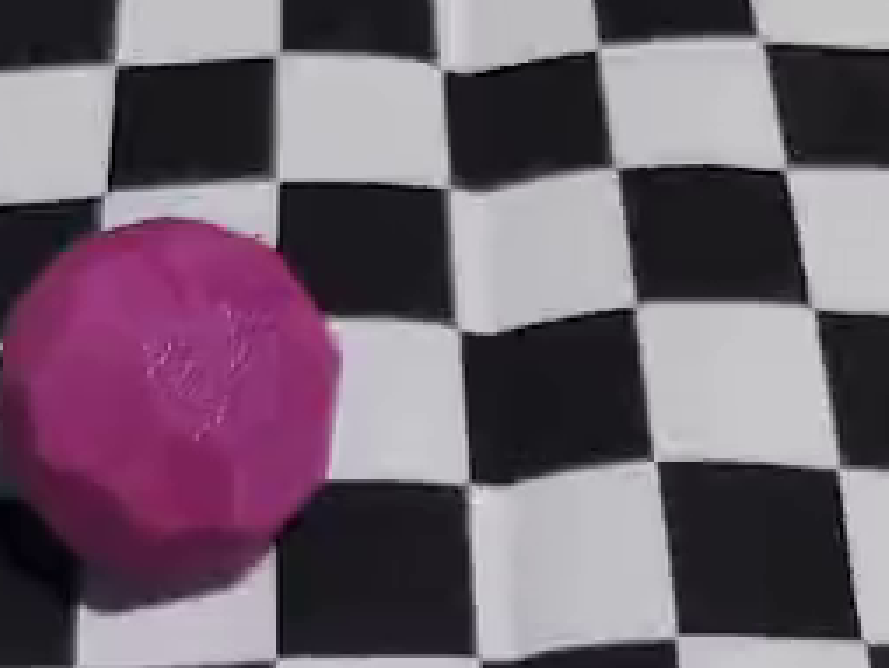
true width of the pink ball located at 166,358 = 3.1 cm
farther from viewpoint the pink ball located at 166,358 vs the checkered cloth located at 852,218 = the checkered cloth
